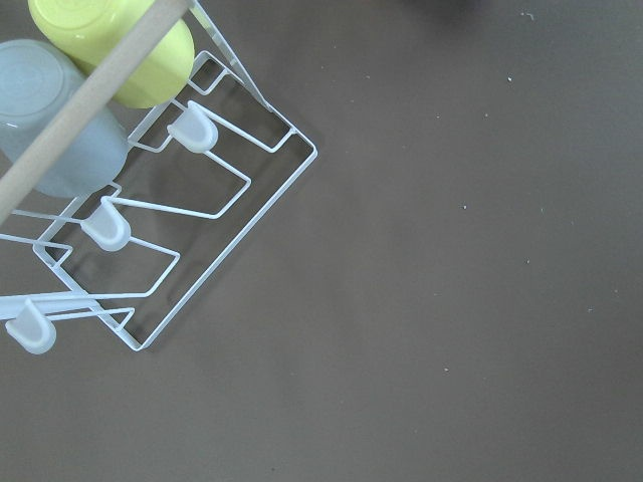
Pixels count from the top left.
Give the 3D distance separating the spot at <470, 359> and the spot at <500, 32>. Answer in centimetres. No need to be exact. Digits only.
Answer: 27
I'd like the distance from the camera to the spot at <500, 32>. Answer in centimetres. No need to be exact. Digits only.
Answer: 39
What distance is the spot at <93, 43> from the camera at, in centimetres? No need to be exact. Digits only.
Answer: 27
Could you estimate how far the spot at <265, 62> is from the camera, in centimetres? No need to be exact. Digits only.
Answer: 41
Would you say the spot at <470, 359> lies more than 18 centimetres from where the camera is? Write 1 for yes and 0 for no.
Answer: 1
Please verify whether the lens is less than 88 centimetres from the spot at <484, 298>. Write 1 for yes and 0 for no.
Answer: 1
